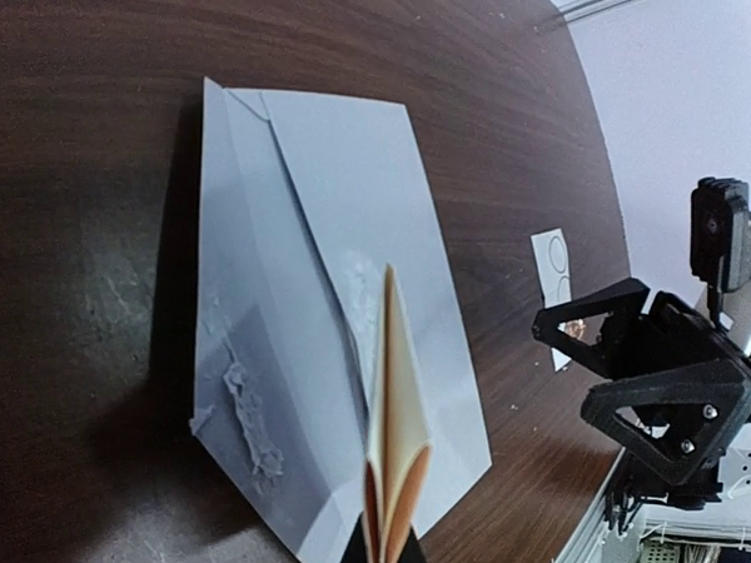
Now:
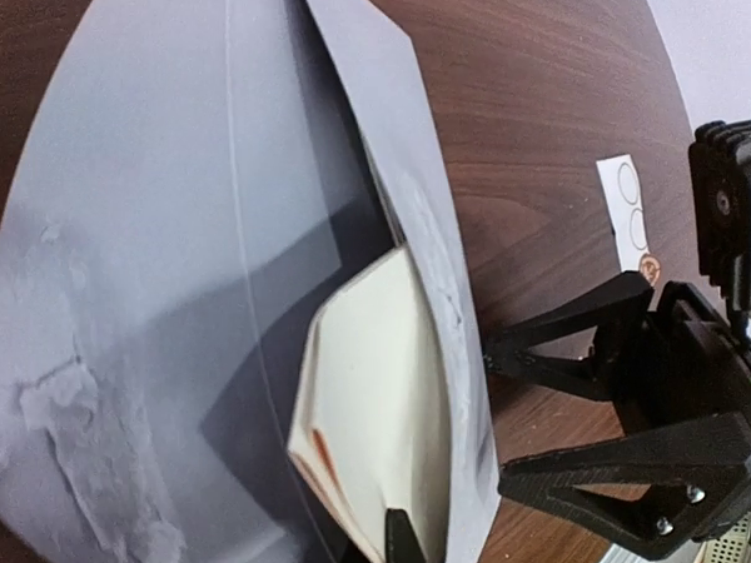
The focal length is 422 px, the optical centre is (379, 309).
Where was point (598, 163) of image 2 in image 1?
[533, 237]
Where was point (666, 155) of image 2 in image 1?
[594, 227]
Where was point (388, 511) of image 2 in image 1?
moved
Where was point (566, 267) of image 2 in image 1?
[502, 328]
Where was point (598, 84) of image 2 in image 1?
[537, 165]
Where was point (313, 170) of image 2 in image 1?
[310, 242]
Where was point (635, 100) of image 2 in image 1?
[568, 178]
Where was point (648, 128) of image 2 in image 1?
[579, 202]
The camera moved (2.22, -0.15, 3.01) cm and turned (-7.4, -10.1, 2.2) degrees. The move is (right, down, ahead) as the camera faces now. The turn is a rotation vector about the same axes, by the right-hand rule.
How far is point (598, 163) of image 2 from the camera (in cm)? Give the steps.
Same point in image 1: (533, 237)
Lens distortion: too large to triangulate
Estimated depth ≈ 25.1 cm
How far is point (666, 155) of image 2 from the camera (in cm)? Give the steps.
Same point in image 1: (594, 227)
Lens distortion: too large to triangulate
Estimated depth ≈ 35.5 cm
